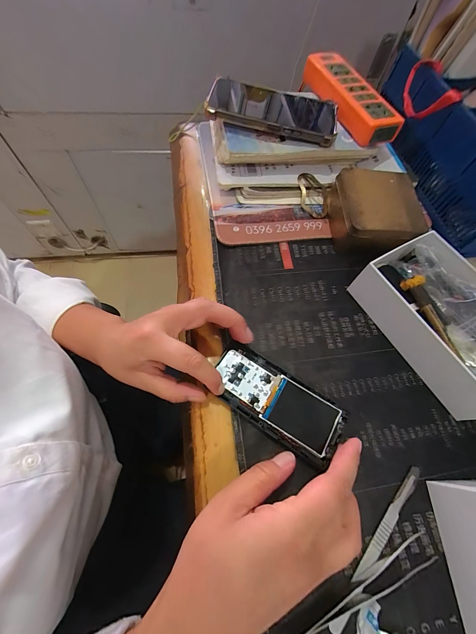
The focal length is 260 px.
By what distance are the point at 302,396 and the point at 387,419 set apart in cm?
8.7

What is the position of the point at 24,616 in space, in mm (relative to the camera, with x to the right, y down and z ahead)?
(-135, 191, 166)

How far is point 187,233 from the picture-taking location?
0.335 m

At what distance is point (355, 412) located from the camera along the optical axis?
245mm

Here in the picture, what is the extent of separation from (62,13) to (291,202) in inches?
24.34

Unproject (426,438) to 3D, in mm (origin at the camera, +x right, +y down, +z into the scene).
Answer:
(174, 113, 241)

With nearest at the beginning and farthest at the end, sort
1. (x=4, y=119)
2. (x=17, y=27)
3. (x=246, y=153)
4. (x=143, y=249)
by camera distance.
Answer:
(x=246, y=153) → (x=17, y=27) → (x=4, y=119) → (x=143, y=249)

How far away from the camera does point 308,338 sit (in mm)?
275

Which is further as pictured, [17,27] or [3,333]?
[17,27]

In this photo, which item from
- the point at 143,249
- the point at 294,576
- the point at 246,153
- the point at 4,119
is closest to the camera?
the point at 294,576

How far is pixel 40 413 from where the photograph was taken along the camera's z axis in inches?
7.89

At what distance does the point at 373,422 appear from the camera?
0.243m

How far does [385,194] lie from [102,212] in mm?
986

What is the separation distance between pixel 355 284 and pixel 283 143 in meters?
0.211

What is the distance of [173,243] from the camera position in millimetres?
1160

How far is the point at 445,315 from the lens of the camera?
25.8 centimetres

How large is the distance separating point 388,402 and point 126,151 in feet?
3.101

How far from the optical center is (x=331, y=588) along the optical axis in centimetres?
19.3

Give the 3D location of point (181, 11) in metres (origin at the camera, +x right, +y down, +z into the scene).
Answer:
(-0.128, -0.687, 0.586)

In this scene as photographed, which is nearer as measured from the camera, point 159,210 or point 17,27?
point 17,27

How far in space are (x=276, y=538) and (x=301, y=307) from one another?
0.204m

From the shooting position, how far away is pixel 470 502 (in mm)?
206

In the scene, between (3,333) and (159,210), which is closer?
(3,333)
